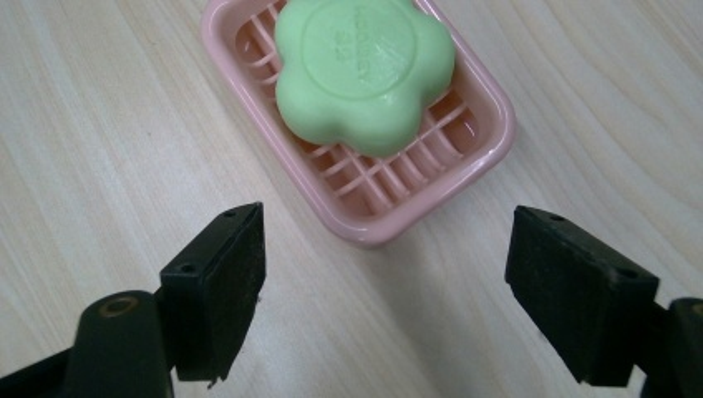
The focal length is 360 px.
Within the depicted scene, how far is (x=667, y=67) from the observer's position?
0.163 m

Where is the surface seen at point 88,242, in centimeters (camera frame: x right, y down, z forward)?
(-12.5, 2.1, 17.1)

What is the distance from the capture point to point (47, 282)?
169 millimetres

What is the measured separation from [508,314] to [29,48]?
0.270m

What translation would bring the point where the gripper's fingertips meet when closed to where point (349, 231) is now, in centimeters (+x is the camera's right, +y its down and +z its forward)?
(-1.0, 0.5, 1.9)

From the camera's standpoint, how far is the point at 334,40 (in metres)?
0.119

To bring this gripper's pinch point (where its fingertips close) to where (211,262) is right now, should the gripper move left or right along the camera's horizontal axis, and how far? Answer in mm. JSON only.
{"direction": "left", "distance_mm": 34}

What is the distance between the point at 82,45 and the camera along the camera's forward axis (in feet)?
0.603

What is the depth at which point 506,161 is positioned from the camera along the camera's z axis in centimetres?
16.5

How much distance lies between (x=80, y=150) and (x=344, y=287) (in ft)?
0.480

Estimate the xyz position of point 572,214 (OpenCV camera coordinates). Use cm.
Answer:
(10.0, 0.7, 16.1)

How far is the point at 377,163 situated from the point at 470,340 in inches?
3.45

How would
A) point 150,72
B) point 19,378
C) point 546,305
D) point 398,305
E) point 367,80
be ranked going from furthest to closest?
1. point 150,72
2. point 398,305
3. point 367,80
4. point 546,305
5. point 19,378

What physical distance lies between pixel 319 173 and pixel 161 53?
0.368ft

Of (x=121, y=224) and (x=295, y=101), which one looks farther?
(x=121, y=224)

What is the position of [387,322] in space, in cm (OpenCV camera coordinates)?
(1.6, 5.4, 15.8)

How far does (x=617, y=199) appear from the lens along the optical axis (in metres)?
0.161

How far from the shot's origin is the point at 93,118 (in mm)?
178

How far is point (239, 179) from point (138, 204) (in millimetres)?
51

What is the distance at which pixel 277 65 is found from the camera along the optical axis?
15.8 cm

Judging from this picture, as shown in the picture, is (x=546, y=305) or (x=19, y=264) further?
(x=19, y=264)

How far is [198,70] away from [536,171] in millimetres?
169

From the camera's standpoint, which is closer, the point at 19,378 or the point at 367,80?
the point at 19,378

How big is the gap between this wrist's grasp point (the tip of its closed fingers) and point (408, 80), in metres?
0.047

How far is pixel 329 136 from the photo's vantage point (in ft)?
0.419

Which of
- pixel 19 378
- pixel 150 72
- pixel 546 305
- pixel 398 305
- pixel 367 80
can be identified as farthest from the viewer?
pixel 150 72

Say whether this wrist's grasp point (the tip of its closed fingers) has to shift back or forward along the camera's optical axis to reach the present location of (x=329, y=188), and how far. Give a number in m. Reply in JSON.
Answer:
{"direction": "forward", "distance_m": 0.026}
